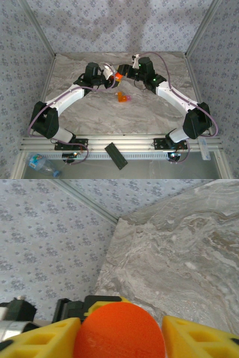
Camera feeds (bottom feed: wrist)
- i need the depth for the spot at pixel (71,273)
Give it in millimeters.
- Around 691 millimeters.
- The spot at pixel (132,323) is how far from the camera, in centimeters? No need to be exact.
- Approximately 8 centimeters.
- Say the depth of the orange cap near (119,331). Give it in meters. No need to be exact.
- It's about 0.08 meters away.
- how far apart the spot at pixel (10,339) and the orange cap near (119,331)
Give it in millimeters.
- Best guess: 51 millimeters.
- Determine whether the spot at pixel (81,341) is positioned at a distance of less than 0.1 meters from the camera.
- yep
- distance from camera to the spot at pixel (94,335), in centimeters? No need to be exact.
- 8 centimeters from the camera.
